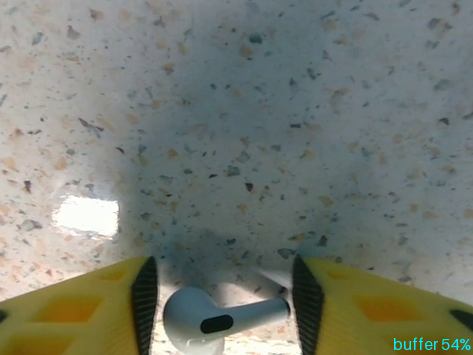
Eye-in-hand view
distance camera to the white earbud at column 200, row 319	8.2 cm.
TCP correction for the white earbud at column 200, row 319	Left by 0.6 cm and down by 0.2 cm.
